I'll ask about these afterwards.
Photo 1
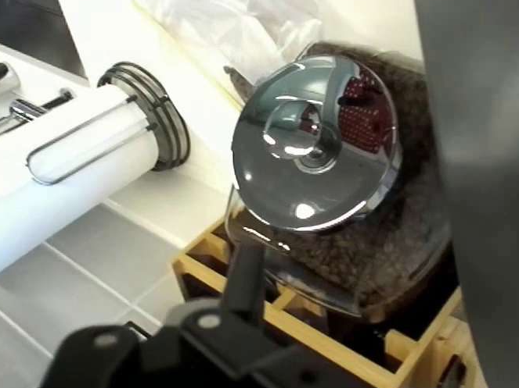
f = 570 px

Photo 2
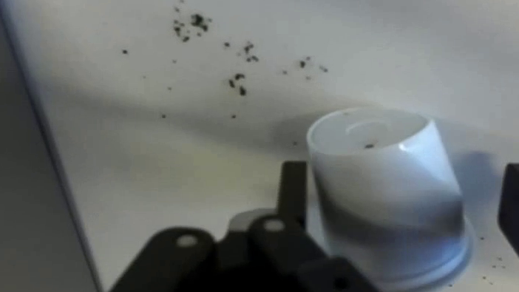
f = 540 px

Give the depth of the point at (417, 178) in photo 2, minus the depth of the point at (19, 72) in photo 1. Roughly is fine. -97 centimetres
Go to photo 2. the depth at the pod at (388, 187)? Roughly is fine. 15 centimetres
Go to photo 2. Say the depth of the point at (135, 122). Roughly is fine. 20 centimetres
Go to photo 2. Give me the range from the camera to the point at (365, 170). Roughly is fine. 15 centimetres
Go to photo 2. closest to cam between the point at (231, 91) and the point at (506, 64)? the point at (506, 64)
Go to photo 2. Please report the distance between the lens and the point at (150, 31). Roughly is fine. 17 centimetres
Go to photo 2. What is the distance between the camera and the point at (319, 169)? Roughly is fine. 16 centimetres
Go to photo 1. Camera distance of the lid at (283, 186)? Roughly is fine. 40 centimetres
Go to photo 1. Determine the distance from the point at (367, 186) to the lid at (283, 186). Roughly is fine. 6 centimetres
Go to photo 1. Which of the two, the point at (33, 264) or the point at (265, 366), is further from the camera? the point at (33, 264)
